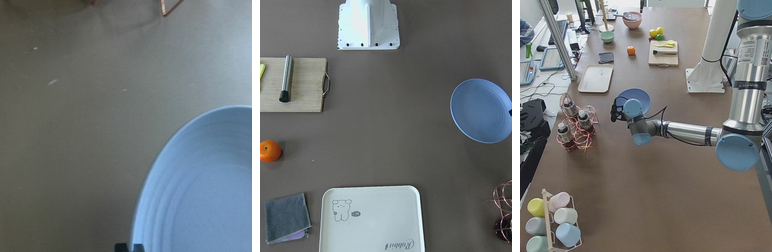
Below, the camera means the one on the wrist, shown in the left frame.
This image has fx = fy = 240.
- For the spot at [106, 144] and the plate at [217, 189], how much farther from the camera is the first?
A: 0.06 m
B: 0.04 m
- B
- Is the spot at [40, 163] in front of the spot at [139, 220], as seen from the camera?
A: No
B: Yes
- A
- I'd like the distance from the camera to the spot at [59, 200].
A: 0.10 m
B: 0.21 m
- B
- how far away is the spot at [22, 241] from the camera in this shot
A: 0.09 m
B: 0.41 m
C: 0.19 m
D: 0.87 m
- C
